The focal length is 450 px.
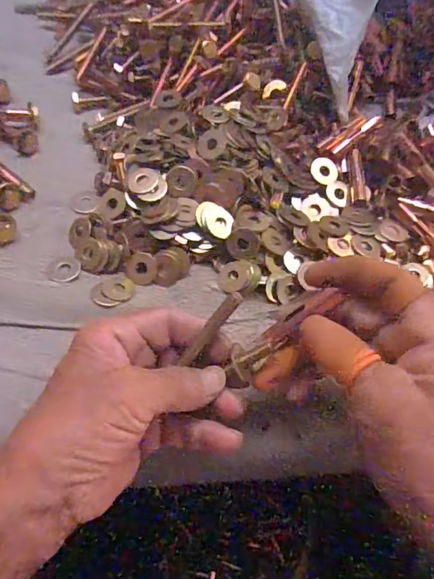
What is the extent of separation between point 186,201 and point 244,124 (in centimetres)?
7.7

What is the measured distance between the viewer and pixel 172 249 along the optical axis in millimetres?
299

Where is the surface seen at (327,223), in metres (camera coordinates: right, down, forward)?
(0.076, -0.046, 0.307)

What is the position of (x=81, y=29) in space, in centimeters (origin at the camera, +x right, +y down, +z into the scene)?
(-12.4, -23.7, 40.6)

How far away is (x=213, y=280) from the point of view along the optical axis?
11.83 inches

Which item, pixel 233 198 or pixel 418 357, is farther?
pixel 233 198

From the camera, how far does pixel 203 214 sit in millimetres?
290

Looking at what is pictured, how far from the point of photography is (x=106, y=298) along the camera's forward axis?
284 millimetres

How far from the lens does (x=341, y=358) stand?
0.21 m

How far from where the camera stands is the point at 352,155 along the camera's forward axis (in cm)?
33.3

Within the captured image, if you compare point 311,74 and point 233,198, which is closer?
point 233,198

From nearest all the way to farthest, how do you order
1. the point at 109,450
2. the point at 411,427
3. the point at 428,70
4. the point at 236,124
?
the point at 109,450 → the point at 411,427 → the point at 236,124 → the point at 428,70

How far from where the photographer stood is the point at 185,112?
13.18 inches

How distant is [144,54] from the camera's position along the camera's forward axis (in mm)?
355

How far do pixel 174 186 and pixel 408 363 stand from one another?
182mm

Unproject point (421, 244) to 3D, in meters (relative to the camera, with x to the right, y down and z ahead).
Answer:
(0.143, -0.031, 0.311)

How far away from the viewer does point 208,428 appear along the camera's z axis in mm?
225

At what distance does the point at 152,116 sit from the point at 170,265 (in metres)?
0.12

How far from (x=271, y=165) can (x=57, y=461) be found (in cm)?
23.2

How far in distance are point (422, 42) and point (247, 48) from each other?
154 millimetres

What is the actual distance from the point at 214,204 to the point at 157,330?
0.11m

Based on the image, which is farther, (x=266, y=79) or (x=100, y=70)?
(x=100, y=70)

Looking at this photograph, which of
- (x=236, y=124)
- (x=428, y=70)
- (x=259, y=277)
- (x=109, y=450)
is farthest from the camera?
(x=428, y=70)
